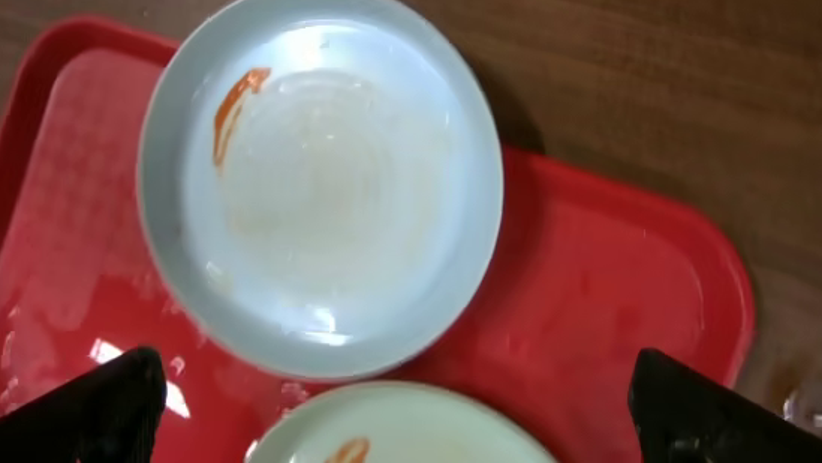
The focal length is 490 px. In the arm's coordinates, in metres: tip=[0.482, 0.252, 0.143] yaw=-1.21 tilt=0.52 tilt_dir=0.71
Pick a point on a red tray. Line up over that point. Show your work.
Red tray: pixel (616, 277)
Where the gripper would land: (451, 288)
Gap right in the image: about 0.073 m
Gap up in the image: about 0.003 m
Image right, in the arm's axes = (cos(yaw), sin(yaw)) = (cos(-1.21), sin(-1.21)) = (0.353, -0.936)
Image up, in the arm's axes = (-sin(yaw), cos(yaw)) = (0.936, 0.353)
Move = gap right * image right + gap up * image up = 0.073 * (0.353, -0.936) + 0.003 * (0.936, 0.353) = (0.029, -0.067) m
Goal = tip + move = (0.482, 0.252) + (0.029, -0.067) = (0.511, 0.185) m
Length of the move = sqrt(0.029^2 + (-0.067)^2) = 0.073 m
Lined up before the move (within 0.02 m)? 0.073 >= 0.02, so no
